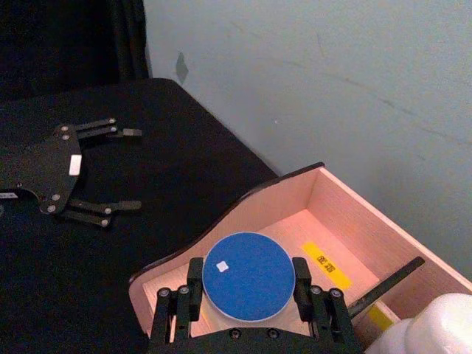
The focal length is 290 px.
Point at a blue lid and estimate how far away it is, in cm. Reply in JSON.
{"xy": [248, 269], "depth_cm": 15.2}
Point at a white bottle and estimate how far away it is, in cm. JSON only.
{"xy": [441, 330], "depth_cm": 10.6}
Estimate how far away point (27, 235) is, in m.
0.352
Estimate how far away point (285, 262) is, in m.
0.154
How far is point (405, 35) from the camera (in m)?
0.249
